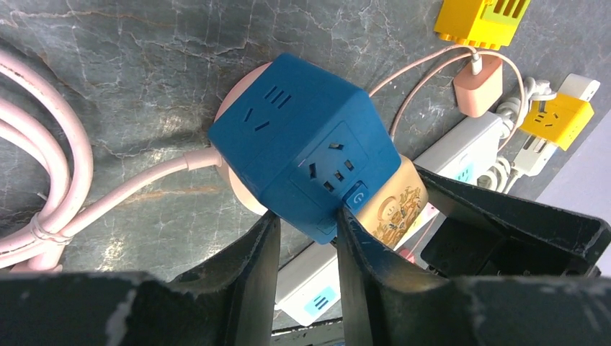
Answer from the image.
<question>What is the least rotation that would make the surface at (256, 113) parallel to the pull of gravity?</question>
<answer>~5°</answer>
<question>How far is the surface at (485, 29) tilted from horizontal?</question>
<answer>~5°</answer>
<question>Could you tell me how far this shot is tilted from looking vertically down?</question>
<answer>~47°</answer>
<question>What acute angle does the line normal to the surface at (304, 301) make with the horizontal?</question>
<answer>~88°</answer>
